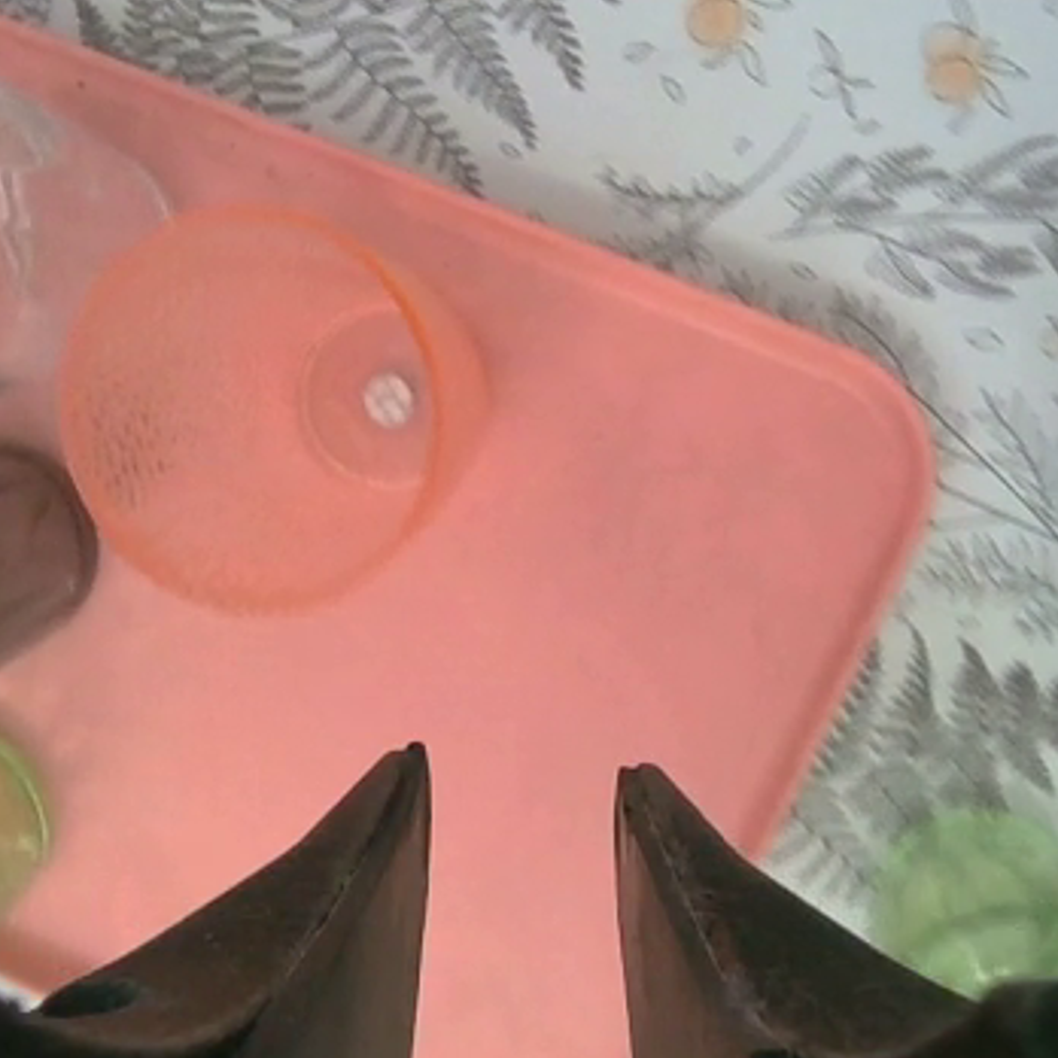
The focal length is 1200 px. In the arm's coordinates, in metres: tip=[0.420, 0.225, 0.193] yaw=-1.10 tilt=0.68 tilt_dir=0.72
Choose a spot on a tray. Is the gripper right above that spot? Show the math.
Tray: pixel (618, 576)
Spot straight below the gripper: (662, 568)
Gap right in the picture ≈ -0.011 m
Gap up in the picture ≈ -0.002 m
Picture right, in the arm's axes = (cos(yaw), sin(yaw)) = (cos(-1.10), sin(-1.10)) = (0.454, -0.891)
Picture up, in the arm's axes = (-sin(yaw), cos(yaw)) = (0.891, 0.454)
Move = gap right · picture right + gap up · picture up = -0.011 · (0.454, -0.891) + (-0.002) · (0.891, 0.454) = (-0.007, 0.009) m
New position = tip + move = (0.420, 0.225) + (-0.007, 0.009) = (0.413, 0.234) m
Distance to move = √((-0.007)² + 0.009²) = 0.011 m
Lined up (within 0.02 m)? 0.011 < 0.02, so yes
